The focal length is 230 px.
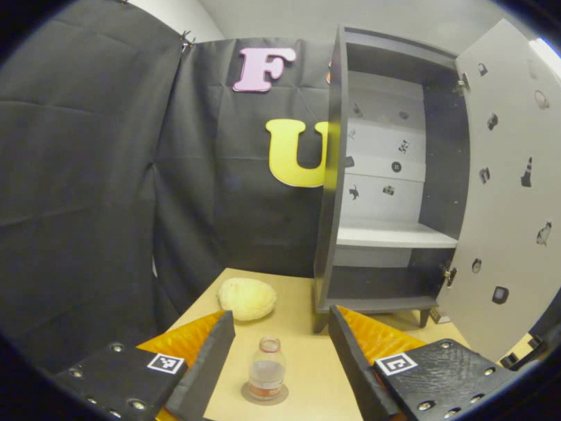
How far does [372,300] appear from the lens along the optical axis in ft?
1.743

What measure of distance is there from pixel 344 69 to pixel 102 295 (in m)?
1.161

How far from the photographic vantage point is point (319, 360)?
43.8 centimetres

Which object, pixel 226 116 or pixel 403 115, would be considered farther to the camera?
pixel 226 116

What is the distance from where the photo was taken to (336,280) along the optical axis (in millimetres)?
659

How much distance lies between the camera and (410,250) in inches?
29.13

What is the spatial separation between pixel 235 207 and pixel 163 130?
0.540 meters

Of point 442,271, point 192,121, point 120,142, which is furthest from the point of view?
point 192,121

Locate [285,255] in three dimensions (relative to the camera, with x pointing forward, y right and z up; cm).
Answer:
(94.4, 2.1, -22.3)

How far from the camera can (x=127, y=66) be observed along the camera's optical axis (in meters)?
0.561

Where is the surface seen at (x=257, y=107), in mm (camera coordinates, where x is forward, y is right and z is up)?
(884, -102, 520)

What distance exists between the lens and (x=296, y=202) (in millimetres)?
909

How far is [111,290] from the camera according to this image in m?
0.649

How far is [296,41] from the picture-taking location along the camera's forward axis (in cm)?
85.7

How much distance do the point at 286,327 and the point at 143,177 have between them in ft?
2.875

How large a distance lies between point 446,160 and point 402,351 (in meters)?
0.715

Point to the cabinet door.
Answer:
[522, 186]

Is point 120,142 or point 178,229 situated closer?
point 120,142

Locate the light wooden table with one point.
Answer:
[317,379]

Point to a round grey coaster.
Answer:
(279, 398)
